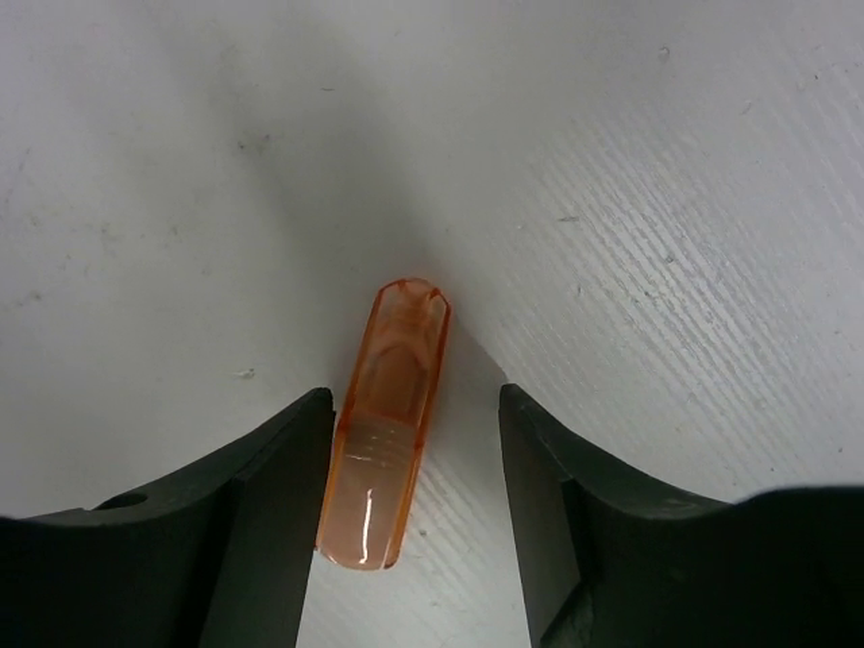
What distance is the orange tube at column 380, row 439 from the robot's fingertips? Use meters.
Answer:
0.016 m.
